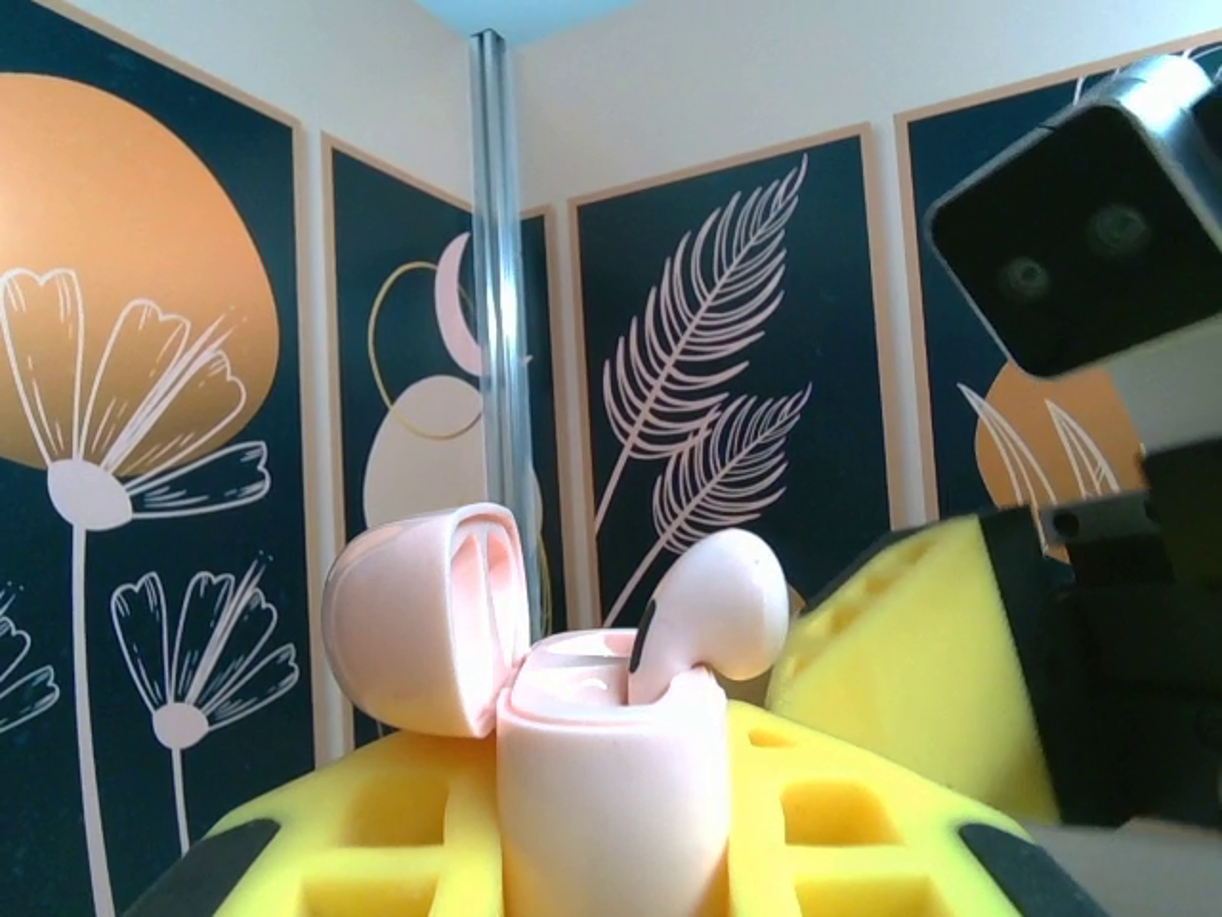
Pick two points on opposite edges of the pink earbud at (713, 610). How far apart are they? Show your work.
Physical size: about 1.5 cm
Edges: (640, 626), (787, 594)
Apparent size = sqrt((787 - 640)^2 + (626 - 594)^2) = 150 px
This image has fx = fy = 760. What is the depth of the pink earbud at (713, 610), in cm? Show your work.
Distance from the camera = focal length * physical size / apparent size = 760 * 1.5 / 150 = 7.6 cm
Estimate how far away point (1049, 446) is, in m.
0.636
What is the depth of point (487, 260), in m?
0.873
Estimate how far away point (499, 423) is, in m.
0.864
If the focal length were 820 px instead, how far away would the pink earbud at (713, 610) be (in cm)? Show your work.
Distance from the camera = focal length * physical size / apparent size = 820 * 1.5 / 150 = 8.2 cm
